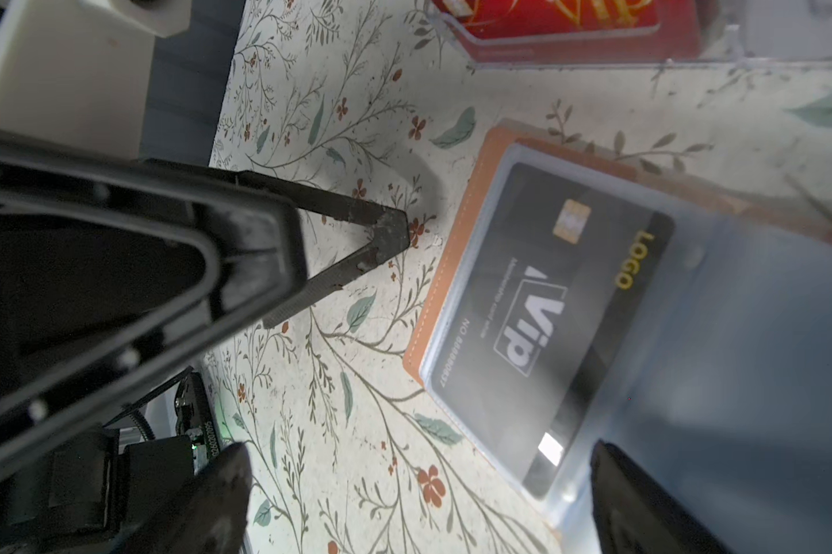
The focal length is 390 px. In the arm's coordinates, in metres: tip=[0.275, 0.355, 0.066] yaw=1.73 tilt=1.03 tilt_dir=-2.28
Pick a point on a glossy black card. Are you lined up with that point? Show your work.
Glossy black card: at (548, 314)
Going straight down, the gripper lands at: (515, 437)
Error right in the image ≈ 0.015 m
Error up in the image ≈ 0.035 m
Image right, in the arm's axes = (cos(yaw), sin(yaw)) = (cos(1.73), sin(1.73)) = (-0.159, 0.987)
Image up, in the arm's axes = (-sin(yaw), cos(yaw)) = (-0.987, -0.159)
Move = error right · image right + error up · image up = 0.015 · (-0.159, 0.987) + 0.035 · (-0.987, -0.159) = (-0.037, 0.009) m
New position = tip + move = (0.275, 0.355) + (-0.037, 0.009) = (0.238, 0.364) m
Length of the move = √((-0.037)² + 0.009²) = 0.038 m
Lined up (within 0.02 m)? 0.038 ≥ 0.02, so no
